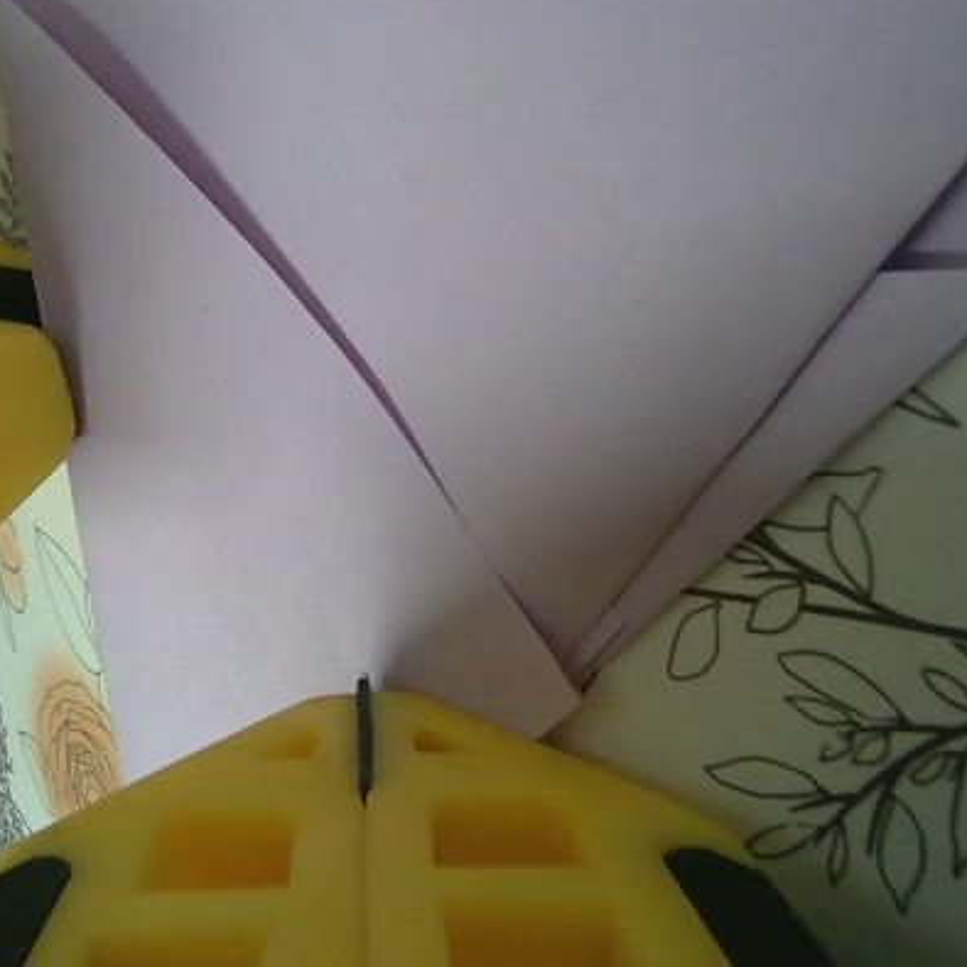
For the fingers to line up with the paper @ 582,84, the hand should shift 1.5 centimeters to the right.
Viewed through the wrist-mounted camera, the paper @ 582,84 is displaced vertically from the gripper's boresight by 6.2 centimeters up.
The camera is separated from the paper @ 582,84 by 6.8 centimeters.
